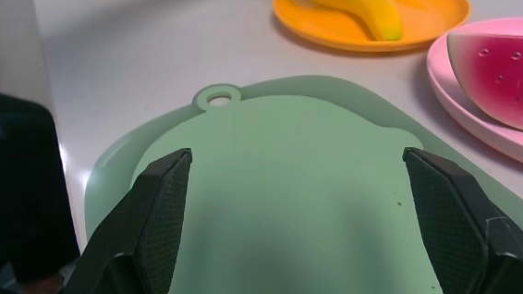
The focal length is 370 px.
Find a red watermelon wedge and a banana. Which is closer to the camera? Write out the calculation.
Red watermelon wedge: pixel (514, 77), depth: about 21.7 cm
Banana: pixel (363, 0), depth: about 35.7 cm
Depths: 21.7 < 35.7
Closer to the camera: red watermelon wedge
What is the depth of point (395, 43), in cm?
31.0
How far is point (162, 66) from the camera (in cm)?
33.2
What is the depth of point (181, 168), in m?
0.115
